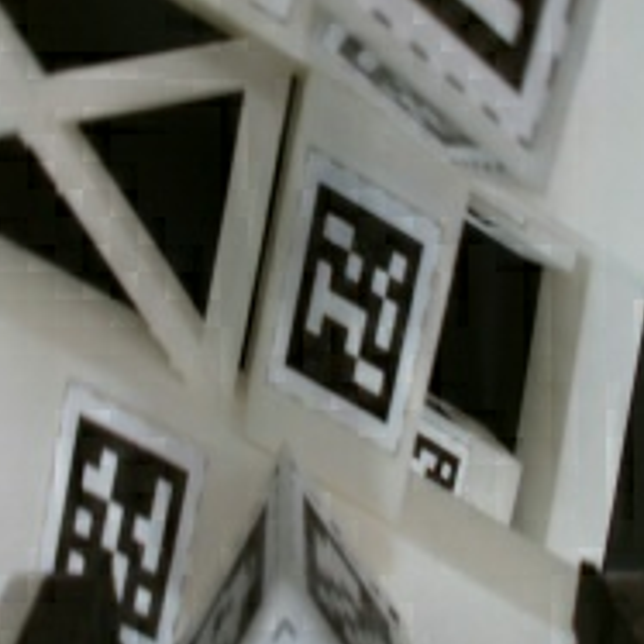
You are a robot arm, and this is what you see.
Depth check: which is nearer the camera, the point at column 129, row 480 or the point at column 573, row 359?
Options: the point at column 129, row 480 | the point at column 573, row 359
the point at column 129, row 480

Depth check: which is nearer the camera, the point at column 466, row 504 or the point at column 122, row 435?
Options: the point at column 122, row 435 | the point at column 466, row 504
the point at column 122, row 435

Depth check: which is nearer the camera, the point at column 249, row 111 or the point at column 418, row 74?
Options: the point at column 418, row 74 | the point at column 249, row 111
the point at column 418, row 74

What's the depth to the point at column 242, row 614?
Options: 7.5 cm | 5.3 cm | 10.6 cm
7.5 cm

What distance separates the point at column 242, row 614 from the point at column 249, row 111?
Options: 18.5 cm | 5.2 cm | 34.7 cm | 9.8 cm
5.2 cm

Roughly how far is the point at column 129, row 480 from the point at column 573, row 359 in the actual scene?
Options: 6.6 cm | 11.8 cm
11.8 cm

